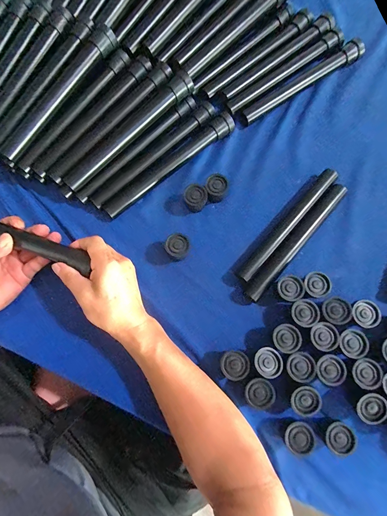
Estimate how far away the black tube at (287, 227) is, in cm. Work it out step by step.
Edges: (333, 170), (240, 279)
True size ≈ 21.6 cm
Apparent size = √((333 - 240)² + (279 - 170)²) = 143 px
Focal length ≈ 270 px
Distance = focal length × true size / apparent size = 270 × 21.6 / 143 = 40.8 cm
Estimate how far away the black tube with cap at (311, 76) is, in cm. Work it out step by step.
Edges: (245, 120), (363, 44)
True size ≈ 23.9 cm
Apparent size = √((363 - 245)² + (120 - 44)²) = 140 px
Distance = focal length × true size / apparent size = 270 × 23.9 / 140 = 46.1 cm
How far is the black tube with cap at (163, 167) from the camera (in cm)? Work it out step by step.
Edges: (108, 215), (232, 118)
True size ≈ 24.9 cm
Apparent size = √((232 - 108)² + (215 - 118)²) = 157 px
Distance = focal length × true size / apparent size = 270 × 24.9 / 157 = 42.8 cm
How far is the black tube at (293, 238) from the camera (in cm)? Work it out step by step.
Edges: (341, 185), (248, 298)
True size ≈ 21.8 cm
Apparent size = √((341 - 248)² + (298 - 185)²) = 146 px
Distance = focal length × true size / apparent size = 270 × 21.8 / 146 = 40.3 cm
